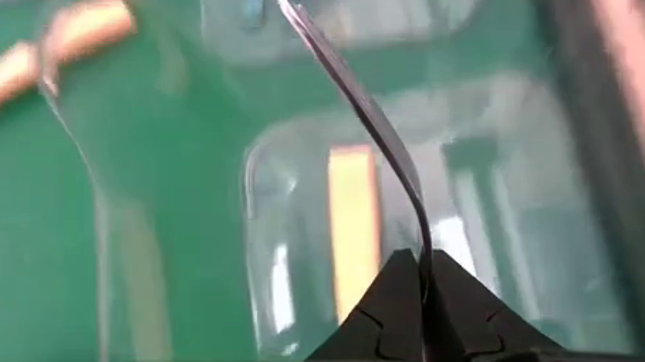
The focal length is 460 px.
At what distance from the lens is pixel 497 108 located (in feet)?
0.67

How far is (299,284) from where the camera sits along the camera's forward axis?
20.4 cm

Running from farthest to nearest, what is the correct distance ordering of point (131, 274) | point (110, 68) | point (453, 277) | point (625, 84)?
point (110, 68), point (131, 274), point (625, 84), point (453, 277)

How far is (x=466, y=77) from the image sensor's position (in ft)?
0.70

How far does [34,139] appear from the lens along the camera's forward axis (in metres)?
0.26

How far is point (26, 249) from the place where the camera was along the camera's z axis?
0.24m

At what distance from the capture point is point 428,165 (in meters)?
0.21

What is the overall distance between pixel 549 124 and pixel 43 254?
25.3 cm

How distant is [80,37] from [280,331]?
183 mm

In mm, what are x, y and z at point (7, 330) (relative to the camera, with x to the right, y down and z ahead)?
(-152, 73, 234)

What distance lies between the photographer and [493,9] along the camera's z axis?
0.716 ft

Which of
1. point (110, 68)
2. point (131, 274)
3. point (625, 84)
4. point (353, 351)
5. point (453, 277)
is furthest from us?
point (110, 68)

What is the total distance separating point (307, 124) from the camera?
0.737 ft

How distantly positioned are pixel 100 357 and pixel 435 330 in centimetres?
19.5

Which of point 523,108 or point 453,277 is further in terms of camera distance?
point 523,108

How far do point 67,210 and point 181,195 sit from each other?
0.06 meters

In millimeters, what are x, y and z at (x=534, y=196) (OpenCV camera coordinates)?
(93, 7, 193)

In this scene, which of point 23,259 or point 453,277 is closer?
point 453,277

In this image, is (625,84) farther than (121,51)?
No

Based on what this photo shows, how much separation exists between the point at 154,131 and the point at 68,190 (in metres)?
0.05

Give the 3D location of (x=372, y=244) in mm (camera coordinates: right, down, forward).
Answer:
(21, 26, 184)

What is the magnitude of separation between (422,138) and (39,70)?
201 millimetres

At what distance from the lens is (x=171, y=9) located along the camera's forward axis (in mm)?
262
